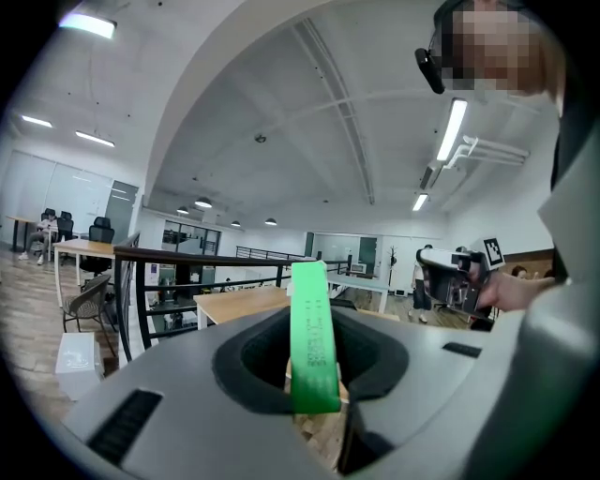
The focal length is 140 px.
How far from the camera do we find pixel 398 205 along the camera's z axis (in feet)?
15.93

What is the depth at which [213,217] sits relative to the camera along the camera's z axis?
249.71 inches

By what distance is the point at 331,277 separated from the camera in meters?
2.59

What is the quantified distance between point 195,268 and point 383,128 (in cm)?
1050.2

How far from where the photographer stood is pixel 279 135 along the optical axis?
2.69m

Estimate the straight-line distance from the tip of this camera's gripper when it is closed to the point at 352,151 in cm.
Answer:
372.8

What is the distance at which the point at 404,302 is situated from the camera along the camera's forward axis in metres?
3.57

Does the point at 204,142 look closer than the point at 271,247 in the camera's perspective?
Yes

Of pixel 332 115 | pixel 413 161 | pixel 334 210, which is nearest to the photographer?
pixel 332 115

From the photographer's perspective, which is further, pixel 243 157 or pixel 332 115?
pixel 243 157

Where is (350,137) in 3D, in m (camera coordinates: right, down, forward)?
(0.917, -1.958, 2.316)

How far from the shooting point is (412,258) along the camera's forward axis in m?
4.39

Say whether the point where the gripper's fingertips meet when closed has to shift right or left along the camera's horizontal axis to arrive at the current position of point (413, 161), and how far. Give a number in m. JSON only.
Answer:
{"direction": "right", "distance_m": 2.597}

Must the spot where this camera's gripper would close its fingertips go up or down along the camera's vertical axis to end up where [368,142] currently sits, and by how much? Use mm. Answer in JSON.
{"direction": "up", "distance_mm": 2044}

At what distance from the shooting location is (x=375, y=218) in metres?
5.28

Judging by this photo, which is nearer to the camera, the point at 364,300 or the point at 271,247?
the point at 364,300

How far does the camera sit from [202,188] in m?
5.21

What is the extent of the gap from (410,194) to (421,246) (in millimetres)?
1925

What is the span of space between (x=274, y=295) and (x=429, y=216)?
237.10 inches

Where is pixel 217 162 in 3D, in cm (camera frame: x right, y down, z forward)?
(-257.9, -231.6, 363.2)

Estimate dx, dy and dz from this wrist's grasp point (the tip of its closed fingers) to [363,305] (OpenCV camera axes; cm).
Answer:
(150.7, 161.9, 307.7)

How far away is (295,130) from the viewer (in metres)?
2.55

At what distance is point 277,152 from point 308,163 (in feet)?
2.96

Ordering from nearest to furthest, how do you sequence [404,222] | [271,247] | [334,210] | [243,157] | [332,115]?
[332,115], [243,157], [404,222], [334,210], [271,247]

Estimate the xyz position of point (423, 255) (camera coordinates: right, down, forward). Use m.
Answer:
(0.236, 0.033, 0.226)

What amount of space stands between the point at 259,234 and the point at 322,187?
14.668ft

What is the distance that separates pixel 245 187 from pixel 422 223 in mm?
7052
